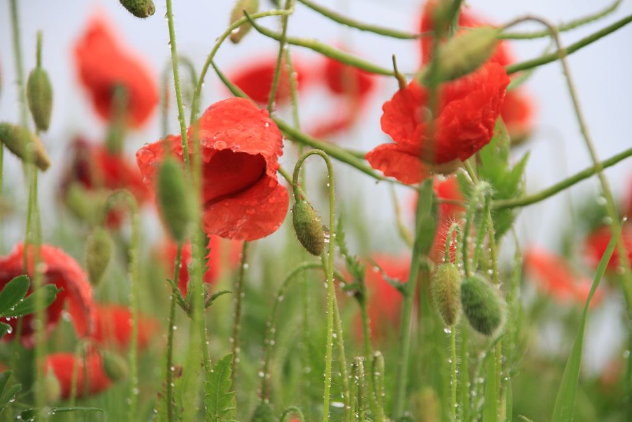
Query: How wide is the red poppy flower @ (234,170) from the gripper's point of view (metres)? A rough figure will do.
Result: 0.05 metres
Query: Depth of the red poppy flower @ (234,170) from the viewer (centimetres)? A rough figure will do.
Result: 45 centimetres
